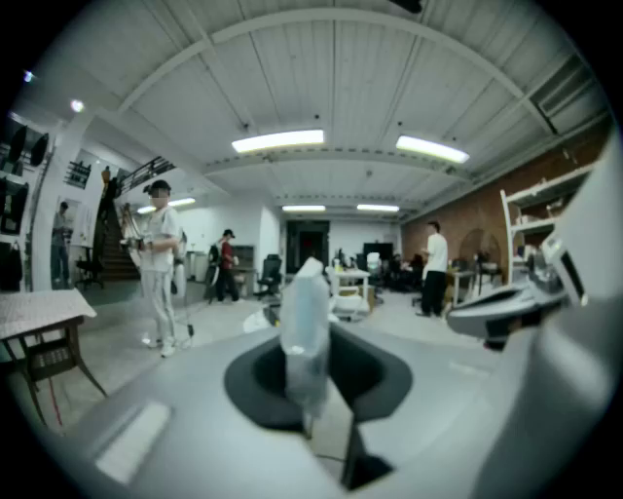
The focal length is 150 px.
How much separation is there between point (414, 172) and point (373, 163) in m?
1.160

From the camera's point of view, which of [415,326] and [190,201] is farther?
[190,201]

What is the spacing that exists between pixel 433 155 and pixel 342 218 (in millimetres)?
3557

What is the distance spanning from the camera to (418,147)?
147.4 cm

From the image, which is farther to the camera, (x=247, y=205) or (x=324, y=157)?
(x=247, y=205)

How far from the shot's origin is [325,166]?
8.795ft

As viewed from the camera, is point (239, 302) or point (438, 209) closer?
point (239, 302)

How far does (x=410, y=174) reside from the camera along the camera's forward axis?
2649 mm

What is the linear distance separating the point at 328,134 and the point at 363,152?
705 mm

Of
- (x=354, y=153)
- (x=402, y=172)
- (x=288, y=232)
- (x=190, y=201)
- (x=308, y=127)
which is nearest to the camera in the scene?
(x=308, y=127)

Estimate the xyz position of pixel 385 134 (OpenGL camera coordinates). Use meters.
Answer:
(1.073, 1.701, -1.682)

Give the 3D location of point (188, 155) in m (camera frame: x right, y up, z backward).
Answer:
(-2.277, 1.734, -1.918)

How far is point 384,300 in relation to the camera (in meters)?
3.142

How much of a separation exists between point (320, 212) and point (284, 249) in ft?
6.057

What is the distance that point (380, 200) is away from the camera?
13.340ft

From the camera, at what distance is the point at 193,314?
187.9 cm

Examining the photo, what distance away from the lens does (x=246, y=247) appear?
3375 millimetres

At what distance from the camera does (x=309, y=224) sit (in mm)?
5404

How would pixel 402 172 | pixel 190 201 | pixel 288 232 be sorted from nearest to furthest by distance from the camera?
pixel 402 172
pixel 190 201
pixel 288 232

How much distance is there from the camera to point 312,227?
5403 millimetres

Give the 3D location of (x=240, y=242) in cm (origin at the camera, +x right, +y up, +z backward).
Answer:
(-178.7, 19.3, -343.0)

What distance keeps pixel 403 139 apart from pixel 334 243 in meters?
4.120

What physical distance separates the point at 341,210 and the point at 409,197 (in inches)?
86.21
